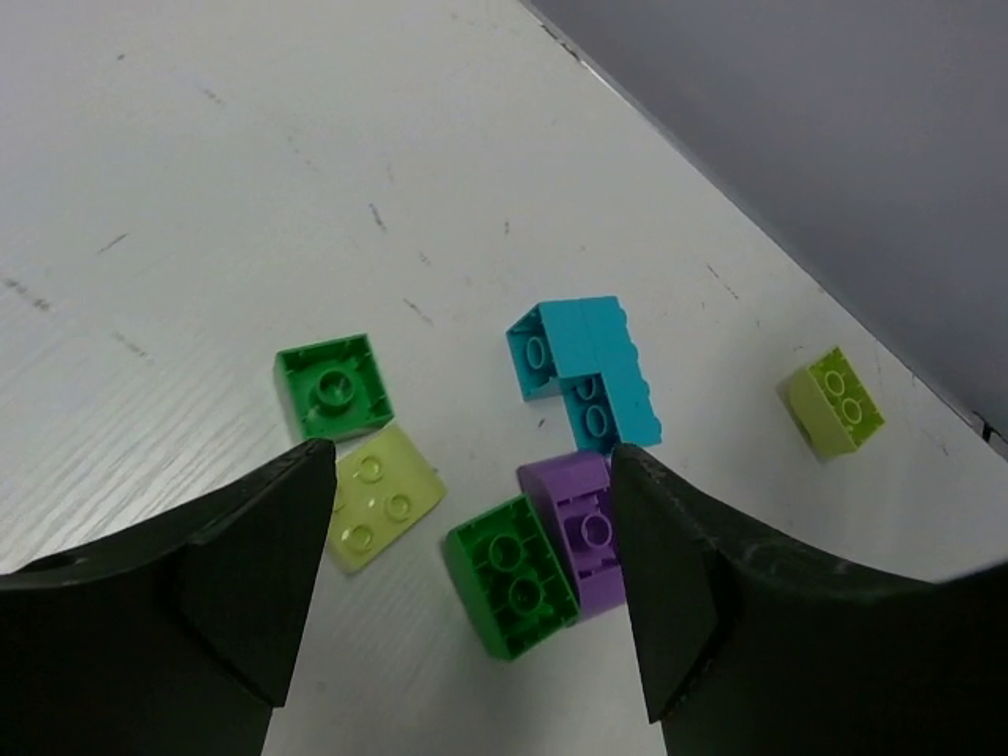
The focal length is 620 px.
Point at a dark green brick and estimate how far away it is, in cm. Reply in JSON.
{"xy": [331, 378], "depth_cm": 21.4}
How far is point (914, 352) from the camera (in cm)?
41.2
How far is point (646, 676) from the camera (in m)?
0.114
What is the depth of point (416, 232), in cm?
26.5
